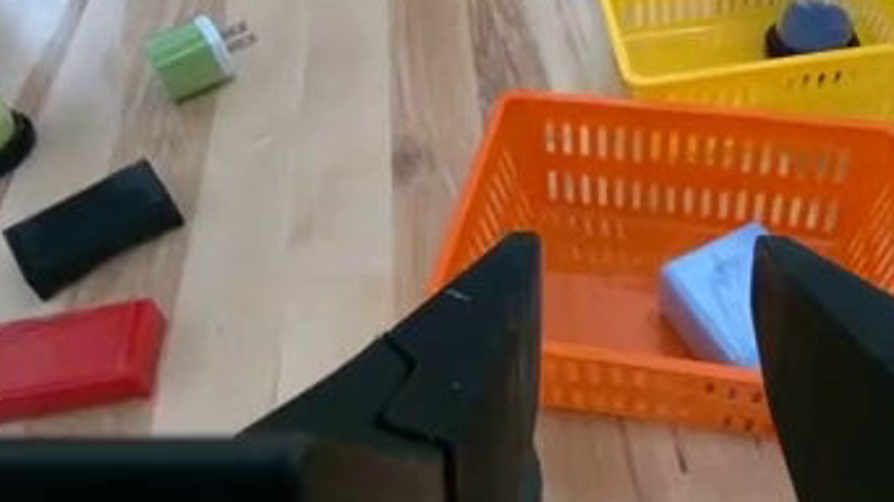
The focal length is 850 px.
(1) Where, right or left, would the green charger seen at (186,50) be in a top-bottom flipped copy of the picture?
Solution: Left.
(2) Which way should the green charger slide to get farther from the centre of the photo, left or right?
Solution: Left.
